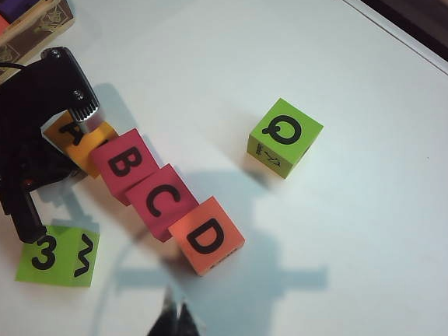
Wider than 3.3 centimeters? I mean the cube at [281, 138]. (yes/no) yes
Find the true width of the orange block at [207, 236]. 5.1 centimeters
